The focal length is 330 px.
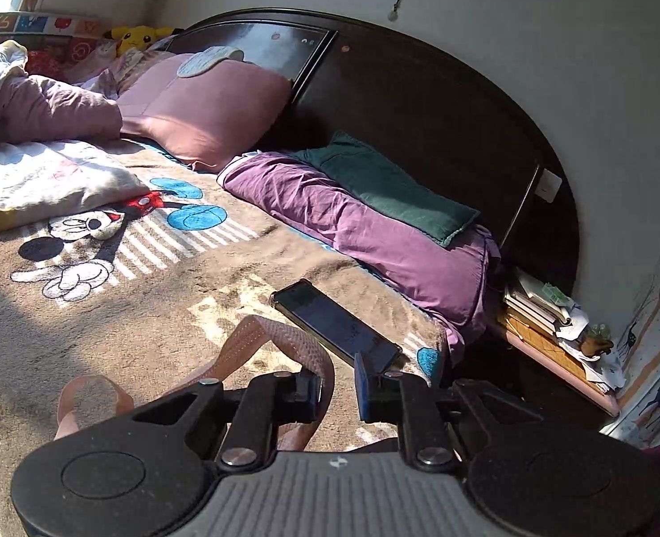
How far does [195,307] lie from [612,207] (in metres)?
1.130

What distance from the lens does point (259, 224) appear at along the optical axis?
0.587 meters

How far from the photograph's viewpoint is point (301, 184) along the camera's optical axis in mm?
653

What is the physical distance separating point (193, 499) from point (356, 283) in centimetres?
48.8

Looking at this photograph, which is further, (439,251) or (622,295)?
(622,295)

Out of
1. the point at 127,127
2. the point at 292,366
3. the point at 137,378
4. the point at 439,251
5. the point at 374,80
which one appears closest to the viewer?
the point at 137,378

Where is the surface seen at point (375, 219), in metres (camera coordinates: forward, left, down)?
(0.635, -0.087, -0.095)

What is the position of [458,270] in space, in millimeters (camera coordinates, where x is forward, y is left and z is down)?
(582, -236, 3)

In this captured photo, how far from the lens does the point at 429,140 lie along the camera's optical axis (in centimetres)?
83.4

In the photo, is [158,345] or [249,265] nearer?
[158,345]

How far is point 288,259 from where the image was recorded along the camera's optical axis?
51.5 centimetres

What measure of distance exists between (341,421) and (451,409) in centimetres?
22.6

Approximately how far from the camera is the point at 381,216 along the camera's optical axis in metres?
0.652

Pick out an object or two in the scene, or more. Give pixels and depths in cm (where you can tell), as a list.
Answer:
- dark green cushion [385, 191]: 73.8 cm
- purple pillow [367, 244]: 59.9 cm
- dark curved headboard [430, 97]: 82.3 cm
- black smartphone [336, 327]: 40.0 cm
- strap [274, 338]

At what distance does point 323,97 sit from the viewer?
926 mm

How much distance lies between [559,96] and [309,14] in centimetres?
87.9

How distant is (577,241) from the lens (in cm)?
81.6

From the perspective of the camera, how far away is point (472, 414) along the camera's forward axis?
2.90 inches
